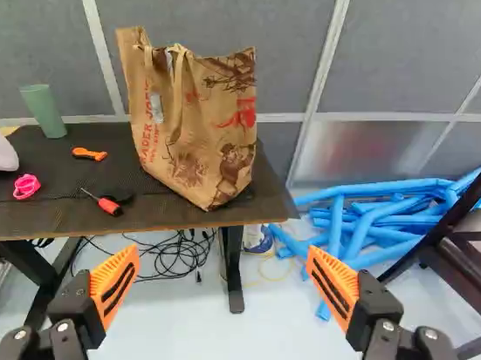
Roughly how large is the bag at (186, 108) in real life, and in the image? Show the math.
Physical size: about 30.2 cm
Opposite edges: (185, 48), (189, 199)
Size in pixels = sqrt((189 - 185)^2 + (199 - 48)^2) = 151 px
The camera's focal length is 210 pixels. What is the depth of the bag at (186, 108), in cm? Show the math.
Distance = focal length * physical size / size in pixels = 210 * 30.2 / 151 = 42.0 cm
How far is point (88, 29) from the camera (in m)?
0.719
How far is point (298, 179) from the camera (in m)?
1.262
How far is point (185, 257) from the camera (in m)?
1.162
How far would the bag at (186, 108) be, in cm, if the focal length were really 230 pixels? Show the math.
Distance = focal length * physical size / size in pixels = 230 * 30.2 / 151 = 46.0 cm
